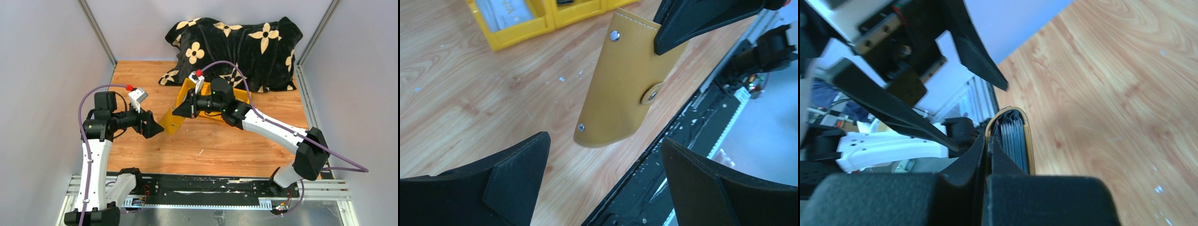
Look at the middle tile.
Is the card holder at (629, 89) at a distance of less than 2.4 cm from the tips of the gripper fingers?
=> Nope.
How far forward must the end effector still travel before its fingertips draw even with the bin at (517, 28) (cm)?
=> 24.9
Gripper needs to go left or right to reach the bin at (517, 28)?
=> left
